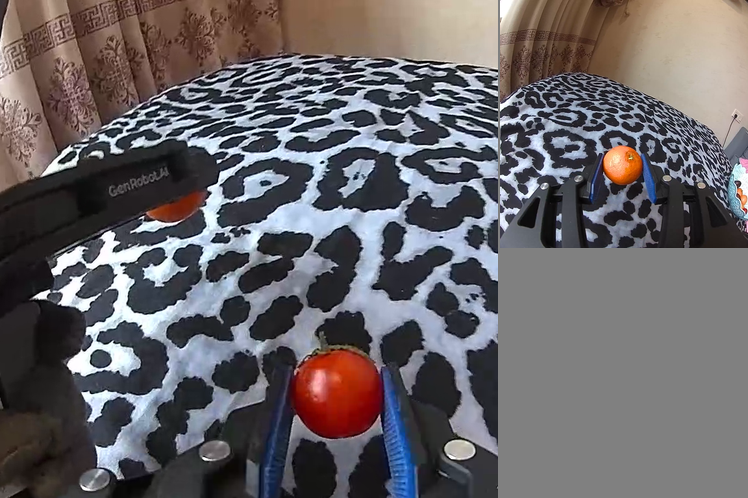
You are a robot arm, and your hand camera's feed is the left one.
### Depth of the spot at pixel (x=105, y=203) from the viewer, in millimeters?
around 111 mm

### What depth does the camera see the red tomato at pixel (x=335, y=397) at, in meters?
around 0.103 m

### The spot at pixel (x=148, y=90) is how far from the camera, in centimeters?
around 80.9 cm

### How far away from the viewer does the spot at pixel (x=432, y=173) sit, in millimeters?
around 261 mm

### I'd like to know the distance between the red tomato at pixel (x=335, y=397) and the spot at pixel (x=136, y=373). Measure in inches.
around 5.4 in

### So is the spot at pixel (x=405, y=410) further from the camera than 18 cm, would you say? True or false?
false

